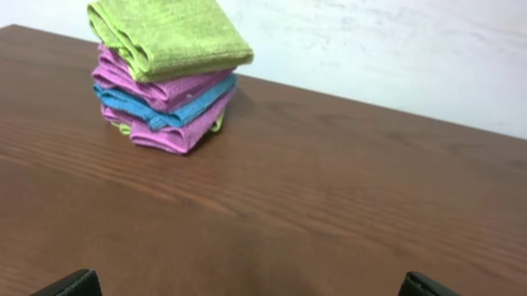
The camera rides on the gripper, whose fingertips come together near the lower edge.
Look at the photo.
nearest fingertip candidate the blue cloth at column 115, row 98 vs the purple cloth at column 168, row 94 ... The purple cloth.
